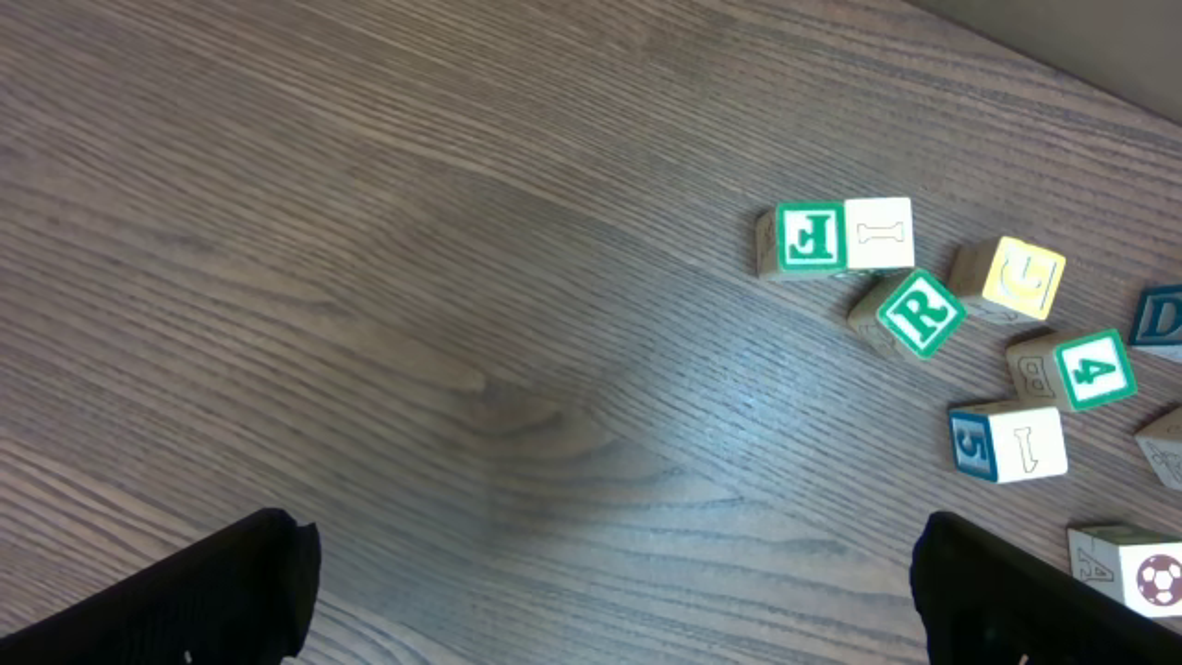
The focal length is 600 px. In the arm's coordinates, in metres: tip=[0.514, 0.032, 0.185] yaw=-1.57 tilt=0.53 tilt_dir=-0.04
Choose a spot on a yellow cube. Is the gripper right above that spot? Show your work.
Yellow cube: pixel (1007, 274)
Spot straight below the gripper: (577, 435)
Gap right in the image ≈ 0.185 m
Gap up in the image ≈ 0.074 m
Image right, in the arm's axes = (cos(yaw), sin(yaw)) = (cos(-1.57), sin(-1.57)) = (0.001, -1.000)
Image up, in the arm's axes = (-sin(yaw), cos(yaw)) = (1.000, 0.001)
Move = gap right · image right + gap up · image up = 0.185 · (0.001, -1.000) + 0.074 · (1.000, 0.001) = (0.074, -0.185) m
Goal = tip + move = (0.514, 0.032) + (0.074, -0.185) = (0.588, -0.153) m
Distance to move = √(0.074² + (-0.185)²) = 0.199 m
Lined up (within 0.02 m)? 0.199 ≥ 0.02, so no
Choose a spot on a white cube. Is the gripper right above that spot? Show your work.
White cube: pixel (1007, 433)
Spot straight below the gripper: (577, 435)
Gap right in the image ≈ 0.183 m
Gap up in the image ≈ 0.006 m
Image right, in the arm's axes = (cos(yaw), sin(yaw)) = (cos(-1.57), sin(-1.57)) = (0.001, -1.000)
Image up, in the arm's axes = (-sin(yaw), cos(yaw)) = (1.000, 0.001)
Move = gap right · image right + gap up · image up = 0.183 · (0.001, -1.000) + 0.006 · (1.000, 0.001) = (0.006, -0.183) m
Goal = tip + move = (0.514, 0.032) + (0.006, -0.183) = (0.520, -0.151) m
Distance to move = √(0.006² + (-0.183)²) = 0.183 m
Lined up (within 0.02 m)? 0.183 ≥ 0.02, so no
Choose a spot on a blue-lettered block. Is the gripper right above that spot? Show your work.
Blue-lettered block: pixel (1155, 338)
Spot straight below the gripper: (577, 435)
Gap right in the image ≈ 0.265 m
Gap up in the image ≈ 0.049 m
Image right, in the arm's axes = (cos(yaw), sin(yaw)) = (cos(-1.57), sin(-1.57)) = (0.001, -1.000)
Image up, in the arm's axes = (-sin(yaw), cos(yaw)) = (1.000, 0.001)
Move = gap right · image right + gap up · image up = 0.265 · (0.001, -1.000) + 0.049 · (1.000, 0.001) = (0.049, -0.265) m
Goal = tip + move = (0.514, 0.032) + (0.049, -0.265) = (0.563, -0.233) m
Distance to move = √(0.049² + (-0.265)²) = 0.269 m
Lined up (within 0.02 m)? 0.269 ≥ 0.02, so no
